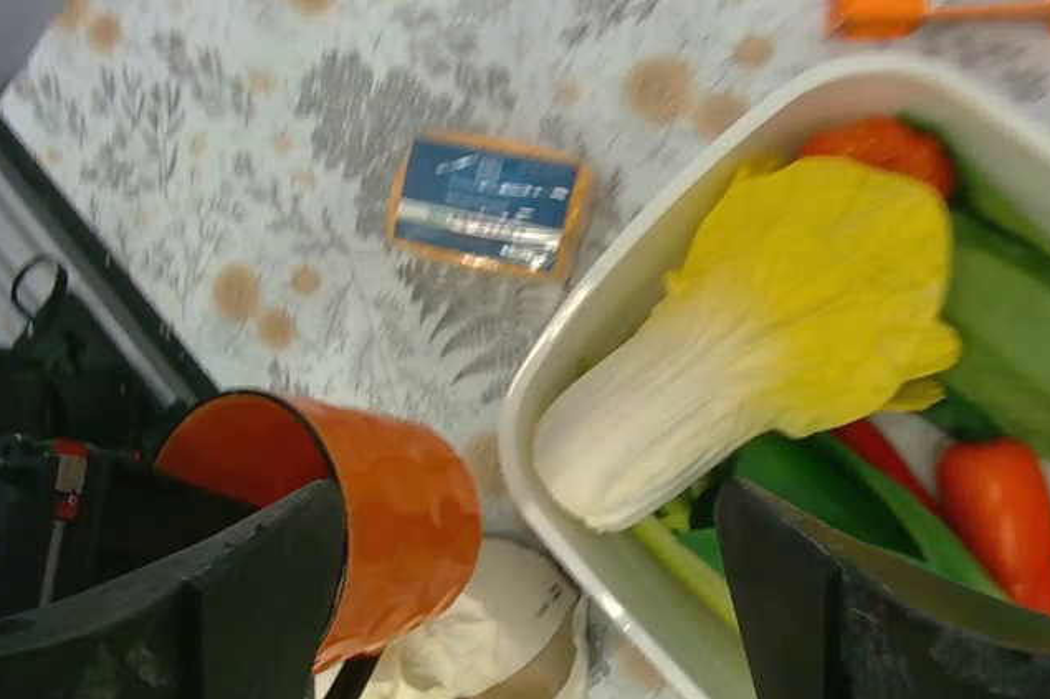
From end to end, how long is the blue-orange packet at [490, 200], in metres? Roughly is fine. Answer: Probably 0.12 m.
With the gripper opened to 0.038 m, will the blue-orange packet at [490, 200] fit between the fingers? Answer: no
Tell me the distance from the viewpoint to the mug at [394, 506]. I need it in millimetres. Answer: Maybe 221 mm.
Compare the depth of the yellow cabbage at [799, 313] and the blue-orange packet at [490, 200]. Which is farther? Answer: My answer is the blue-orange packet.
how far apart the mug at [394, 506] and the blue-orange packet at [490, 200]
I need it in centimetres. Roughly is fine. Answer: 23 cm
